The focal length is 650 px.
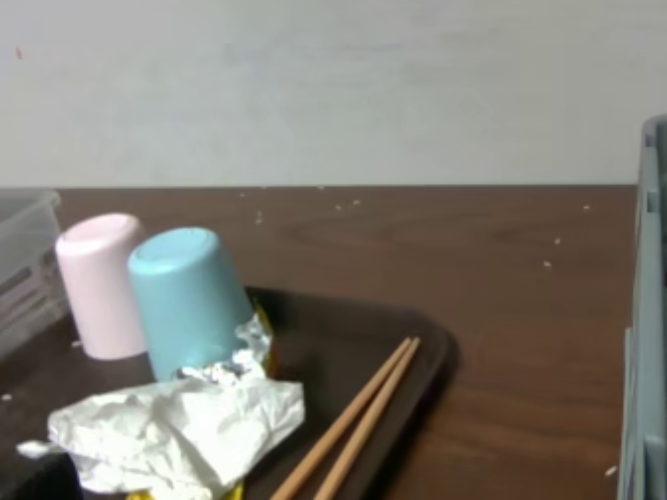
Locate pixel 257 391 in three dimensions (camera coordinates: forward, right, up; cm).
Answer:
(34.0, -3.8, -7.4)

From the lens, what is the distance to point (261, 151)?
704 mm

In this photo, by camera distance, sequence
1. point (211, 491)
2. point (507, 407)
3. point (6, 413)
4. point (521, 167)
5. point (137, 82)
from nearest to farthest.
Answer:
point (211, 491) < point (507, 407) < point (6, 413) < point (521, 167) < point (137, 82)

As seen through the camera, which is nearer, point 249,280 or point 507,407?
point 507,407

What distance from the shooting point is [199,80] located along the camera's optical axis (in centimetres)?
69.2

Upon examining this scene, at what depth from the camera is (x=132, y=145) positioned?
0.772 meters

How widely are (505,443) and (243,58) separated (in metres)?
0.478

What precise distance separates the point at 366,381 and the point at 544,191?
11.50 inches

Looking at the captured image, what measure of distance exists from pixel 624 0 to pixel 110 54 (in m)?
0.518

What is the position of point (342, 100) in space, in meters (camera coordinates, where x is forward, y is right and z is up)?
(0.636, 0.011, 0.145)

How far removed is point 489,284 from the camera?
0.457 m

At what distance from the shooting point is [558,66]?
0.537 meters

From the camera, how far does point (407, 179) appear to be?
25.51 inches

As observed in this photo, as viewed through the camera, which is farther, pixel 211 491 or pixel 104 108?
pixel 104 108

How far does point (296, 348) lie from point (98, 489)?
152 millimetres

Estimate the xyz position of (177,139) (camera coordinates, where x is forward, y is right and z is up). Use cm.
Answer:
(74.0, -16.7, 12.0)

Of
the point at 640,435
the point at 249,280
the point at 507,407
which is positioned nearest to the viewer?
the point at 640,435

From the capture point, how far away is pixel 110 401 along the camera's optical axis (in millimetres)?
326

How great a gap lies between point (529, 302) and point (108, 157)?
1.827 feet

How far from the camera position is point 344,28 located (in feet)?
1.973

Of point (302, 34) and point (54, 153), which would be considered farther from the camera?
point (54, 153)

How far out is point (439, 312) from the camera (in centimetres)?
44.0

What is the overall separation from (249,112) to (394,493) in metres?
0.471
